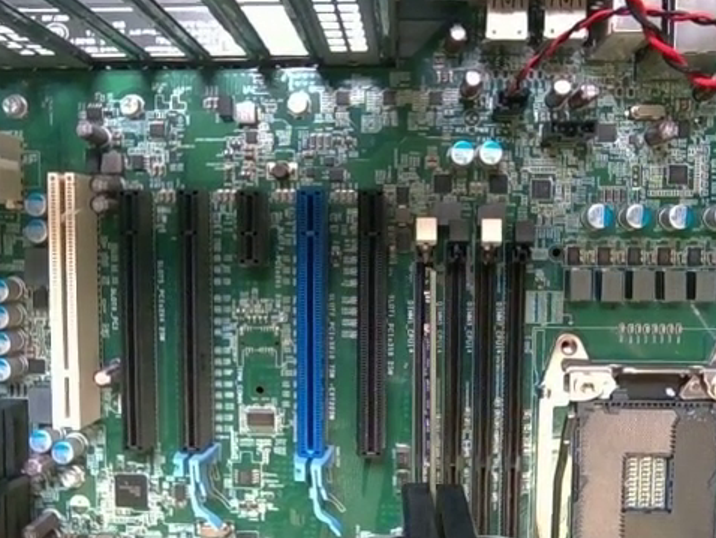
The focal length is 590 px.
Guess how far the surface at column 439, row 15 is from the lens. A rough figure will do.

Around 20 cm.

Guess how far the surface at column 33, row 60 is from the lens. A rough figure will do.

Around 20 cm.

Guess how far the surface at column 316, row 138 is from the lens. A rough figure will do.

Around 21 cm.

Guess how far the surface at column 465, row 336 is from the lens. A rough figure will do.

Around 20 cm.

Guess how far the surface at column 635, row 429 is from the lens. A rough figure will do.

Around 20 cm.

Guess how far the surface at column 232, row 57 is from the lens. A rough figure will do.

Around 20 cm.

